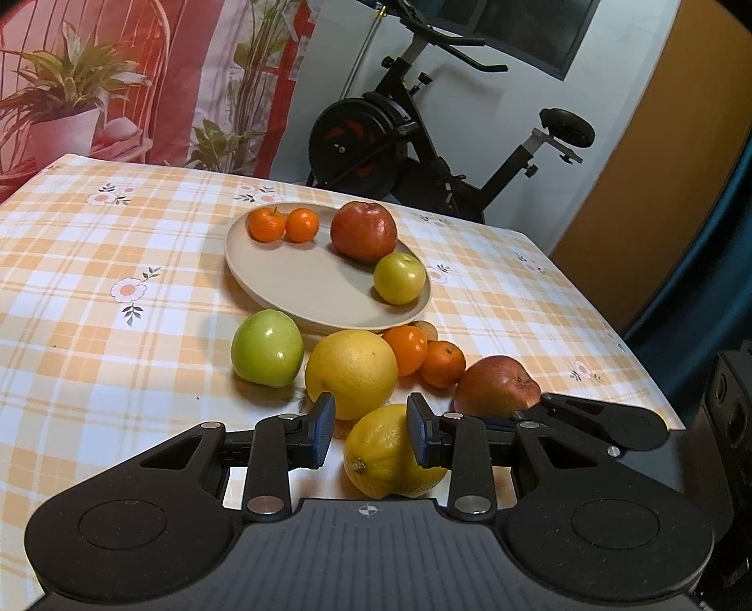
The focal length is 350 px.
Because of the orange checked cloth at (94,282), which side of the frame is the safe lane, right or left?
right

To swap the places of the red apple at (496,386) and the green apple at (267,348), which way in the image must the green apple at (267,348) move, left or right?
right

